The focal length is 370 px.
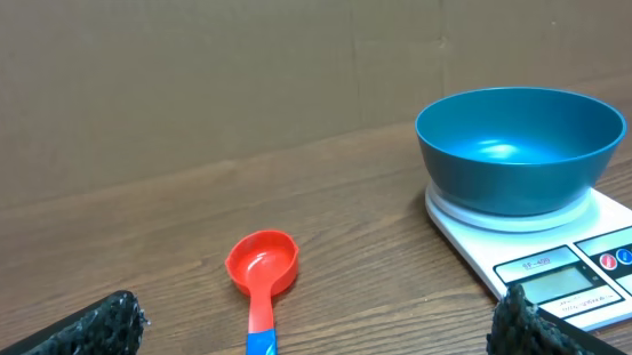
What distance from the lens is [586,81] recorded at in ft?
2.138

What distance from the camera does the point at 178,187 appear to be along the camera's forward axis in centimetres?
55.6

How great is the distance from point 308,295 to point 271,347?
0.227ft

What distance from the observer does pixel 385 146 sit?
21.99 inches

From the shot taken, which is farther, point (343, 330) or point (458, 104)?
point (458, 104)

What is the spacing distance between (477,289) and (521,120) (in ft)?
0.648

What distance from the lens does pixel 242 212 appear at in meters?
0.464

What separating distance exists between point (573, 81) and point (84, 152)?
0.834 meters

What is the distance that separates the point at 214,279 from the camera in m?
0.366

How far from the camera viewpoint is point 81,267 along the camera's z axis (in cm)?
42.0

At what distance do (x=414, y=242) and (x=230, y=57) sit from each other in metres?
0.377

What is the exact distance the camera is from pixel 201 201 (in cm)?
50.5

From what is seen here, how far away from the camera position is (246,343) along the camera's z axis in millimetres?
294

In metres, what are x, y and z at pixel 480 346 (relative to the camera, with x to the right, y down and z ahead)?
(0.116, 0.119, 0.257)

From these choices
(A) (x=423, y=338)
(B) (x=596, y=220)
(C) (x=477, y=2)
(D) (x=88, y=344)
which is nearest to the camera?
(D) (x=88, y=344)

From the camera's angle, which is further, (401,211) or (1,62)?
(1,62)

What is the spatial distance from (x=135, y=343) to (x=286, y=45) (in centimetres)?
51.8

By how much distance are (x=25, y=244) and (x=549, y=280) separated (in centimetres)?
59.3

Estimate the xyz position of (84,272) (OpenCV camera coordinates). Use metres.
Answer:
(-0.257, 0.105, 0.411)

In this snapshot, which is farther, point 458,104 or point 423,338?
point 458,104

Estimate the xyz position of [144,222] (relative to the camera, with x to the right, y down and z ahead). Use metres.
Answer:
(-0.223, 0.058, 0.485)

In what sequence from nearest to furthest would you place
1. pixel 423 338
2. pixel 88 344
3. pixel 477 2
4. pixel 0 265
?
1. pixel 88 344
2. pixel 423 338
3. pixel 0 265
4. pixel 477 2

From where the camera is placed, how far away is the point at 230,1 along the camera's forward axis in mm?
518
